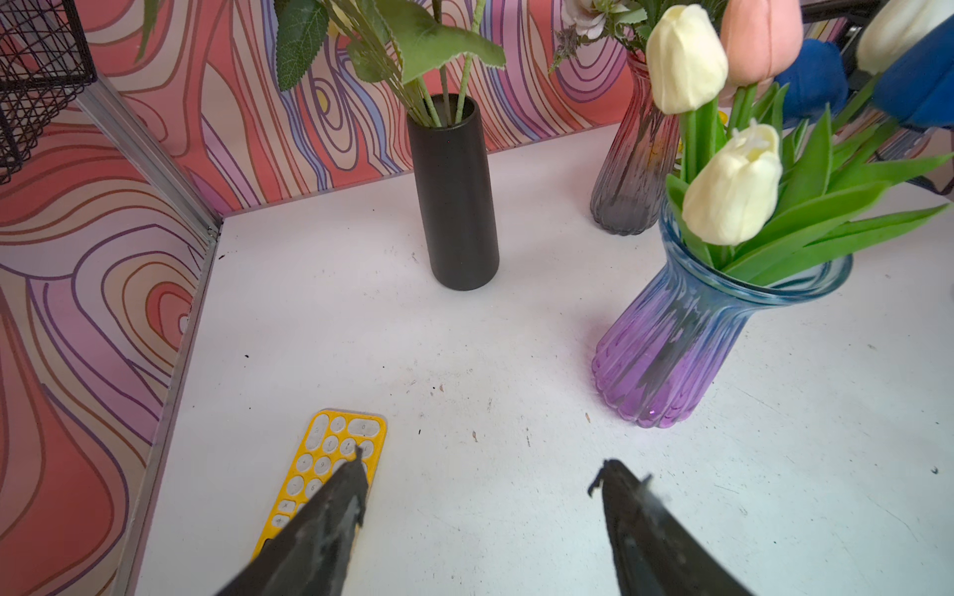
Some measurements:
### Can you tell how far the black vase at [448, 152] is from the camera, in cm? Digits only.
31.5

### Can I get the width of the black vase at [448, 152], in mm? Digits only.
80

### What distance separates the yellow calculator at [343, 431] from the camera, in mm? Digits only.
358

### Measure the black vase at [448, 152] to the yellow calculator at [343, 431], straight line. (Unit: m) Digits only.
0.292

